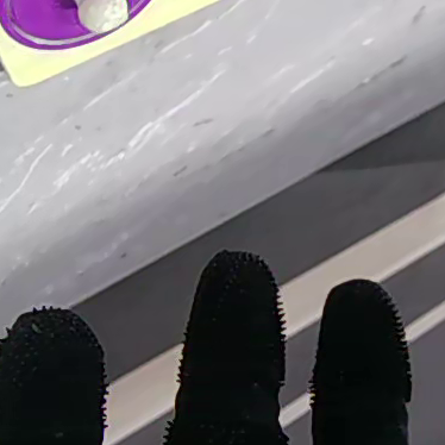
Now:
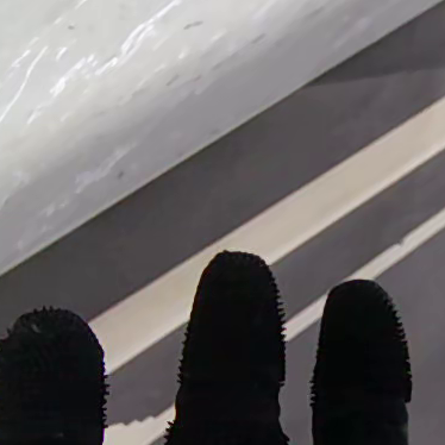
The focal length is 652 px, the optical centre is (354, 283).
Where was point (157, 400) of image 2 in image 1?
out of view
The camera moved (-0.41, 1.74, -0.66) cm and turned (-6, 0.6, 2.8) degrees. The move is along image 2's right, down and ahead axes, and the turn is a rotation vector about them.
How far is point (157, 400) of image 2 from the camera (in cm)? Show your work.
Match in image 1: out of view, so can't triangulate
Depth by eye ≈ 49.6 cm
